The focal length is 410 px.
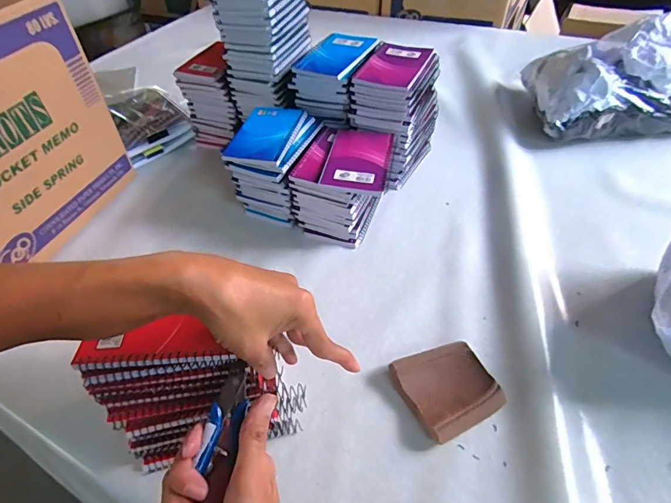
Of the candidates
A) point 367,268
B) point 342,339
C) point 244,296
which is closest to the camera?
point 244,296

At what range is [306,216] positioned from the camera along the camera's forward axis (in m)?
0.58

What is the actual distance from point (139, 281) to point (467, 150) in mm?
650

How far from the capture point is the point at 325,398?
434 mm

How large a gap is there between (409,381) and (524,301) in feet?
0.61

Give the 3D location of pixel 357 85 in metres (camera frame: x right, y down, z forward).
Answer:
(0.029, -0.235, 0.580)

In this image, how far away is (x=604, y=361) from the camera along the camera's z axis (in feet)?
1.54

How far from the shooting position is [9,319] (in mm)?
200

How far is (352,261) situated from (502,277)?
19.5 centimetres

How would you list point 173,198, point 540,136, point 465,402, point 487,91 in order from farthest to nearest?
1. point 487,91
2. point 540,136
3. point 173,198
4. point 465,402

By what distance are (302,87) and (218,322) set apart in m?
0.48

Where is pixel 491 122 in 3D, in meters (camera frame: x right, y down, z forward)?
(0.291, -0.244, 0.794)

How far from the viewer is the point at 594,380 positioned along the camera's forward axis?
17.77 inches

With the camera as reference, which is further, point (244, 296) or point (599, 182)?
point (599, 182)

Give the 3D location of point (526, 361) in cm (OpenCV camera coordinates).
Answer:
(20.7, 12.0, 46.2)

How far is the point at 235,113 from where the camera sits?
70.5 cm

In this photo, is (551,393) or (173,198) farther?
(173,198)

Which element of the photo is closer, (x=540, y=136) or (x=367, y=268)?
(x=367, y=268)

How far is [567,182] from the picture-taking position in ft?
2.26

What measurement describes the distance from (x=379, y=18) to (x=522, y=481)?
49.04 inches

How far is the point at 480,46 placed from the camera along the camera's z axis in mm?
1070

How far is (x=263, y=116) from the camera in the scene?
609mm

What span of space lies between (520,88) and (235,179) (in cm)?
65.3
